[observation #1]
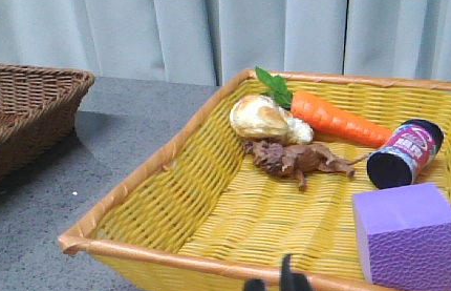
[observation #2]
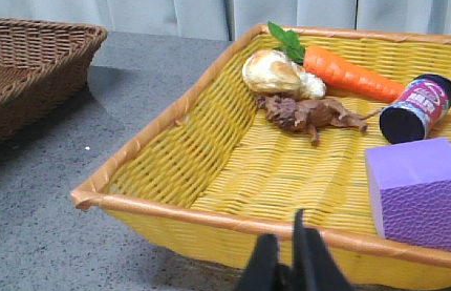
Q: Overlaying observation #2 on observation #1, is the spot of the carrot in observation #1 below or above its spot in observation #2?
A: below
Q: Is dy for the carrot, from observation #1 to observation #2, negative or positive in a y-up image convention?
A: positive
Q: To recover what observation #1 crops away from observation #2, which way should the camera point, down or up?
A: down
